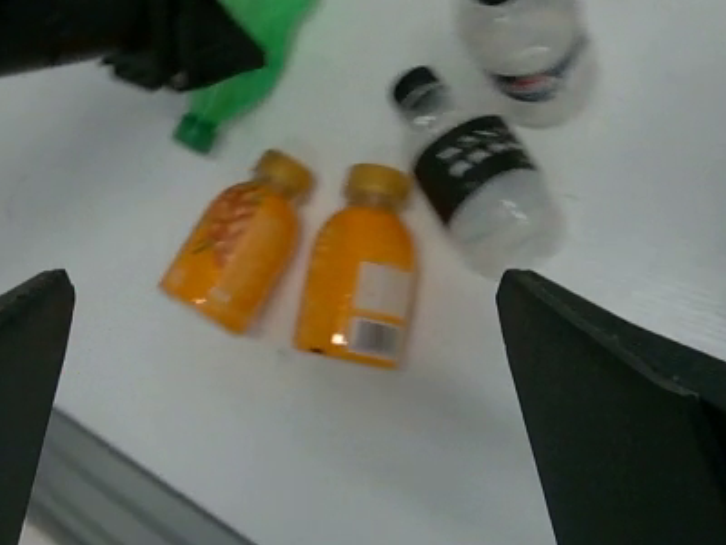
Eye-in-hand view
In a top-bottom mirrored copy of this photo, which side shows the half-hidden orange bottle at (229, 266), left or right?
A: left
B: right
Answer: A: left
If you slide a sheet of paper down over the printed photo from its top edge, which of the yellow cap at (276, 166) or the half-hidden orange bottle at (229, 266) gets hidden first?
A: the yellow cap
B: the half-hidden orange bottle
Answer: A: the yellow cap
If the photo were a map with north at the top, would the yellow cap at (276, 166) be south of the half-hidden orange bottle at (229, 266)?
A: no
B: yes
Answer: A: no
